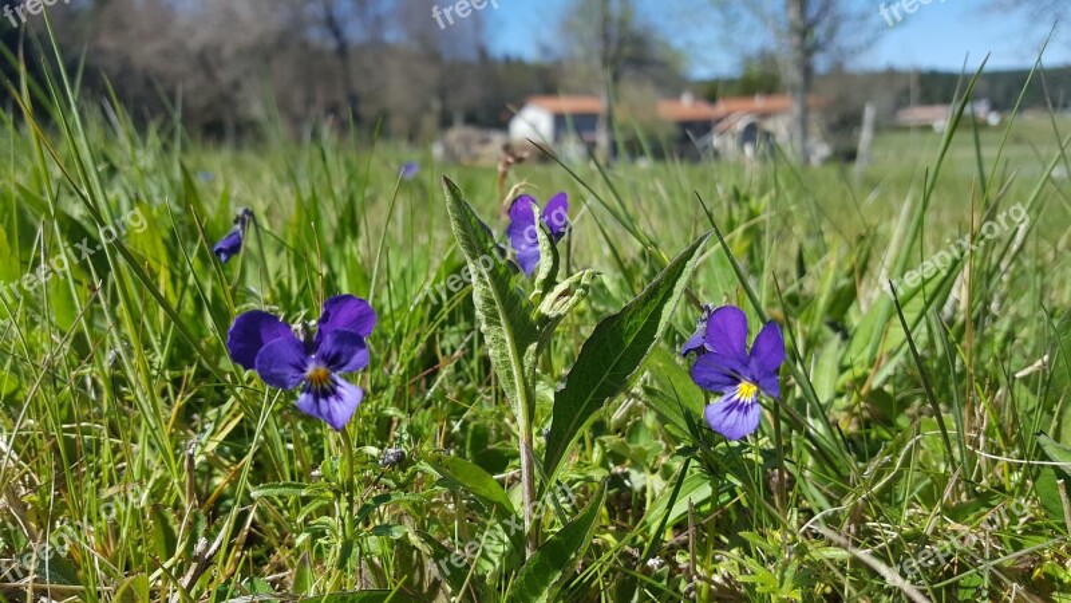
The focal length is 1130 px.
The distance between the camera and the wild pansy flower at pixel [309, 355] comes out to 224 millimeters.
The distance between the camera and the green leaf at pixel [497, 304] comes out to 223 millimeters.
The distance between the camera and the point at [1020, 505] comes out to 253 millimeters.
